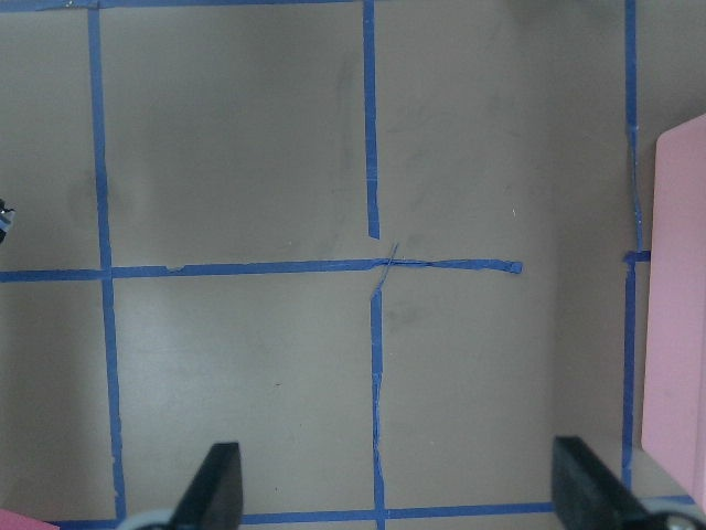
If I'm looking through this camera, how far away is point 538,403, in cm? 47.6 cm
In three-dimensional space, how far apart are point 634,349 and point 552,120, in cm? 22.4 cm
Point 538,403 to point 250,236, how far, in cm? 30.6 cm
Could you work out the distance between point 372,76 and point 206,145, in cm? 15.9 cm
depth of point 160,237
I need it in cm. 46.0 cm
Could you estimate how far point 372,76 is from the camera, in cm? 45.3 cm
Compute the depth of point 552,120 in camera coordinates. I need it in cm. 45.9 cm
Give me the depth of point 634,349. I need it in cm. 47.3 cm
